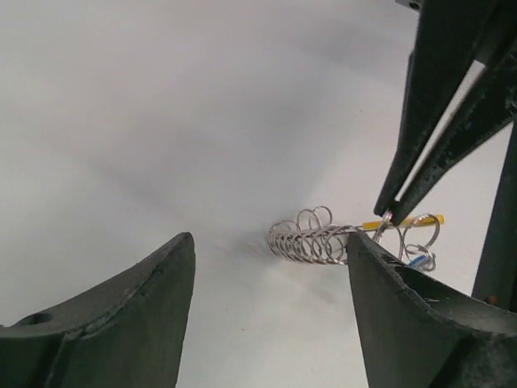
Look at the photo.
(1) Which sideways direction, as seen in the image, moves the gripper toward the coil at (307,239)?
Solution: right
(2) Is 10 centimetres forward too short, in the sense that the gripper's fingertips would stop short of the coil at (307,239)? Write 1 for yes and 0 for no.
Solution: 0
